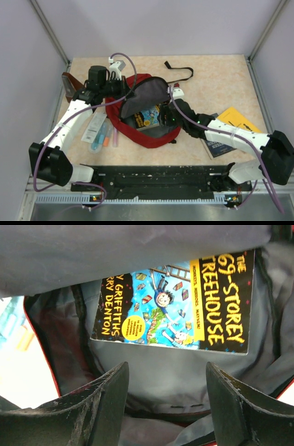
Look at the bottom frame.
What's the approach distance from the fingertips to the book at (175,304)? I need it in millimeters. 106 millimeters
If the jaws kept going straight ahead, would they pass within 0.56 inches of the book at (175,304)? no
